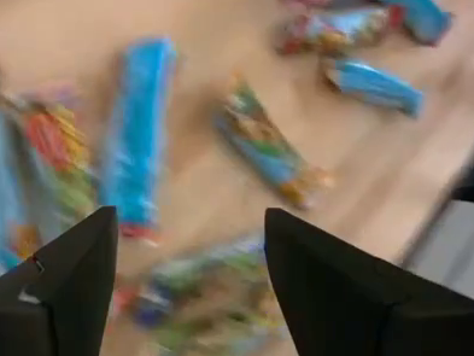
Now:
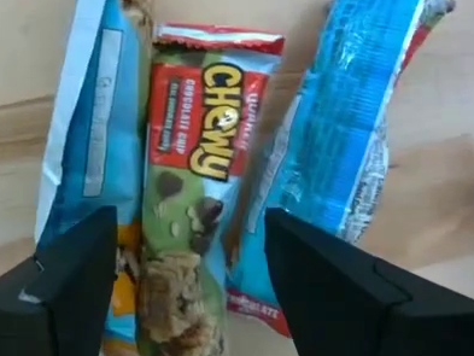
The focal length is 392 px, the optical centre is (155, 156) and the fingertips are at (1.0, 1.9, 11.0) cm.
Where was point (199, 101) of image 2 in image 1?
[59, 133]
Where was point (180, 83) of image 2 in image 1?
[44, 126]
